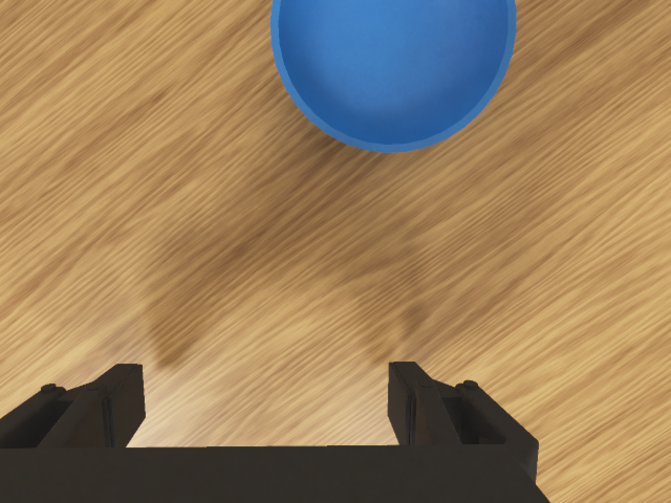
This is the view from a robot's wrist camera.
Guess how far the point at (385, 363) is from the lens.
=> about 189 mm
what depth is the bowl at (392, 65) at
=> about 171 mm
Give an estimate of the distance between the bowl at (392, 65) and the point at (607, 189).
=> about 107 mm
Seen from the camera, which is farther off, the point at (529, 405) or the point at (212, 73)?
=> the point at (529, 405)
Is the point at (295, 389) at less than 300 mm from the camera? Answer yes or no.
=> yes
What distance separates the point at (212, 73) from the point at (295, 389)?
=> about 141 mm
